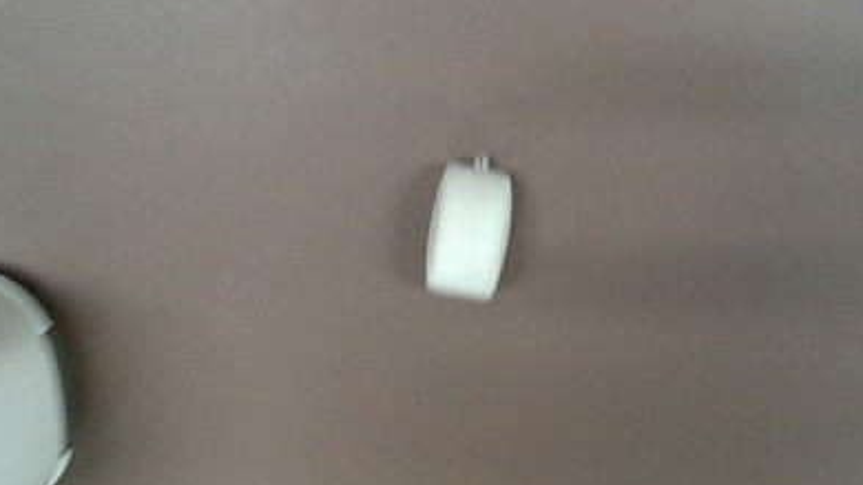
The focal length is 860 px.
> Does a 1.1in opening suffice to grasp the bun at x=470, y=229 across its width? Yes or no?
No
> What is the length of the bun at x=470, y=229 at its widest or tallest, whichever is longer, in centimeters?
Around 7cm, longest side.
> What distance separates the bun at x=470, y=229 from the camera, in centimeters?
The depth is 41cm.
